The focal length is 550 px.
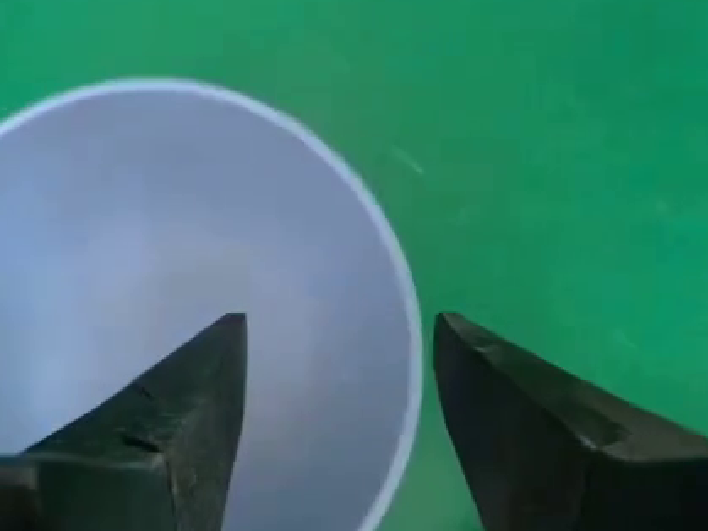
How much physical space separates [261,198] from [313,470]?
88 millimetres

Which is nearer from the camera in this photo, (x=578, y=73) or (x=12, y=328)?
(x=12, y=328)

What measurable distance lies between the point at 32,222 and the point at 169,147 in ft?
0.17

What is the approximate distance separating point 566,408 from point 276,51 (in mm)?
198

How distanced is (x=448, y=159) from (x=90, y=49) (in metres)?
0.16

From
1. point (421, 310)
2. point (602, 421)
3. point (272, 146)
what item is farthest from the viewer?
point (421, 310)

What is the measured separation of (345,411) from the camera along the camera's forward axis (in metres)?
0.17

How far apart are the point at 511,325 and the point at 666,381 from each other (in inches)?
2.33

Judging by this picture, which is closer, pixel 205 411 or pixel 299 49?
pixel 205 411

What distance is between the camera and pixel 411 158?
0.22 m

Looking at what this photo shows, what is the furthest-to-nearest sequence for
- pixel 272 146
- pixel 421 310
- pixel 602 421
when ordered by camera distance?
pixel 421 310
pixel 272 146
pixel 602 421

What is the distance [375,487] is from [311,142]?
0.09m

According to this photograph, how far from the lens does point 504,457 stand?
3.20 inches

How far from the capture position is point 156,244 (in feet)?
0.65

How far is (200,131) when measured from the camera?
0.16m

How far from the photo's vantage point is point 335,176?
15.6 centimetres

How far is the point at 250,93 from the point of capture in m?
0.22

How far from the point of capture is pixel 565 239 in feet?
0.72

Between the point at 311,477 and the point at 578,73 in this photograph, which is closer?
the point at 311,477

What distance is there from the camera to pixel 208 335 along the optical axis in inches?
3.61

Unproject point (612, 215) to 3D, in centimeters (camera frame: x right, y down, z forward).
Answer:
(9.9, -1.9, 22.2)

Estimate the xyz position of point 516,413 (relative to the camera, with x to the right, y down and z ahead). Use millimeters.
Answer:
(22, 20, 77)

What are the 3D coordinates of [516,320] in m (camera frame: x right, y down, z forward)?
(0.061, 0.021, 0.215)
